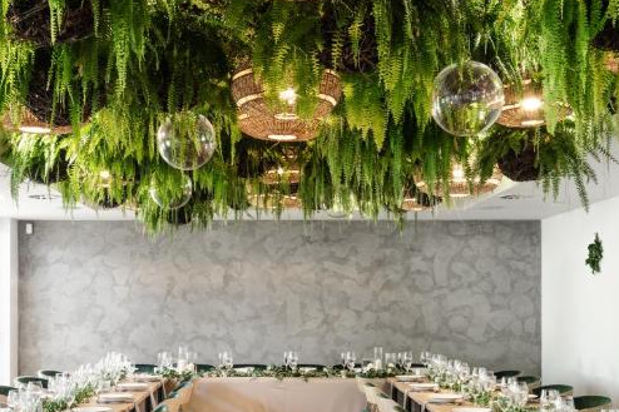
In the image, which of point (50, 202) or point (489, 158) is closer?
point (489, 158)

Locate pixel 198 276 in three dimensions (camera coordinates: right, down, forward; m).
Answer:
(-1.61, 1.02, 12.42)

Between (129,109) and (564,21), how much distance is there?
2427 mm

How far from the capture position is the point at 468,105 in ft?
11.7

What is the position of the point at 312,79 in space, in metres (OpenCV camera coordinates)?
(0.01, -0.49, 3.37)

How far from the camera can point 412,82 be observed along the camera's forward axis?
10.8 feet

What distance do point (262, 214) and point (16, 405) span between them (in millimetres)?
6476

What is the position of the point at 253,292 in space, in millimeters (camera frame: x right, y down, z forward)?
(-813, 1256, 12447)

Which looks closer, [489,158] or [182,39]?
[182,39]

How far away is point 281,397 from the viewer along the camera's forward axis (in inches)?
360

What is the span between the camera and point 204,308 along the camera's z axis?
12.4 m

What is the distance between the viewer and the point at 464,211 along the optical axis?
11.4 metres

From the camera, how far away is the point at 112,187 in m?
6.55

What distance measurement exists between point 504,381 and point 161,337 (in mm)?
5413

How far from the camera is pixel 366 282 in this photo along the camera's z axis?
12559 mm

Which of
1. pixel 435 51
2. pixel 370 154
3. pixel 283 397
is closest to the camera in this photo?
pixel 435 51

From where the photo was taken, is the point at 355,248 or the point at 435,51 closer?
the point at 435,51

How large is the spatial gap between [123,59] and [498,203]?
808 centimetres

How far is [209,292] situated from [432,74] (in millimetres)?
9464

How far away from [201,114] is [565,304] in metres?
7.90

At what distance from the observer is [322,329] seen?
12474 millimetres

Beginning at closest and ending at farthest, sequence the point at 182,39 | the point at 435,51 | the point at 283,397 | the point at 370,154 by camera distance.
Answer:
the point at 435,51 → the point at 182,39 → the point at 370,154 → the point at 283,397

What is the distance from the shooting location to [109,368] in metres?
8.82
